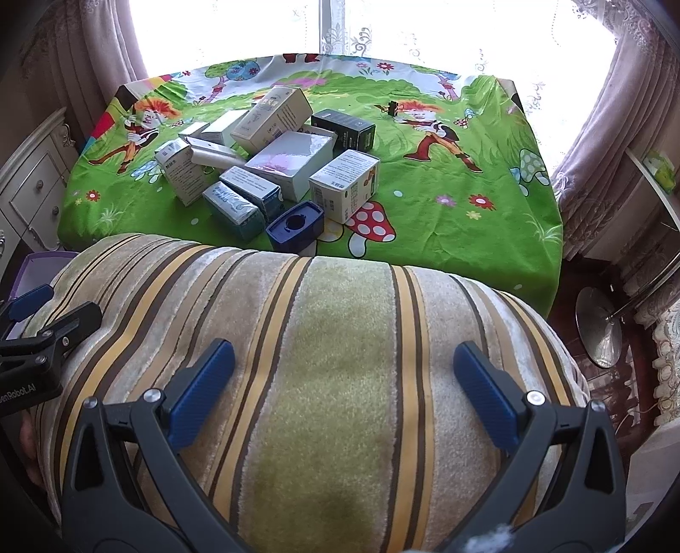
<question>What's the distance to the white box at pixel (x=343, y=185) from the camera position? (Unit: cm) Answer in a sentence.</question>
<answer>I'd estimate 22.3 centimeters.</answer>
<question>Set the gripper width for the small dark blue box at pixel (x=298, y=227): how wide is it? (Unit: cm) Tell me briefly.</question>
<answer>Close to 3.6 centimeters.</answer>
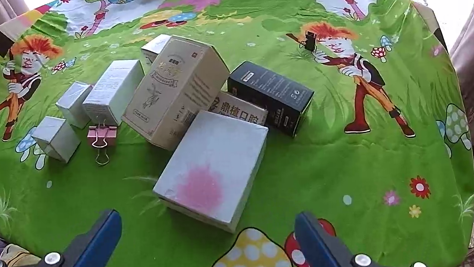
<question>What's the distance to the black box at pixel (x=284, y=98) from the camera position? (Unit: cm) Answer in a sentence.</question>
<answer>I'd estimate 20.3 centimeters.</answer>
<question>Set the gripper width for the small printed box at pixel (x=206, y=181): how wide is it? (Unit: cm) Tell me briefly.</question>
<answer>Close to 6.8 centimeters.</answer>
